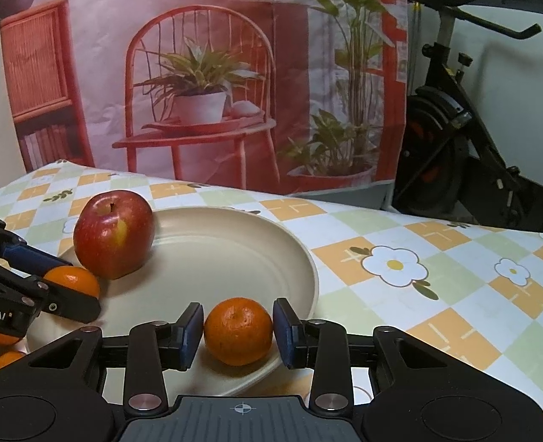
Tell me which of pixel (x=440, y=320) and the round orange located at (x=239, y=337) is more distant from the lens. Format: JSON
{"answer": "pixel (x=440, y=320)"}
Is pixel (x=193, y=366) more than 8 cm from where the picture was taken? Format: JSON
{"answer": true}
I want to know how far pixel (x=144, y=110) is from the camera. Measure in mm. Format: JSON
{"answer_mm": 756}
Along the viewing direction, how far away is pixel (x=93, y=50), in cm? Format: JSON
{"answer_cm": 62.6}
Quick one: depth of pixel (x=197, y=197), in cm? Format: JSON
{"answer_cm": 36.8}
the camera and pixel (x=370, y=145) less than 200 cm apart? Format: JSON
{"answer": true}
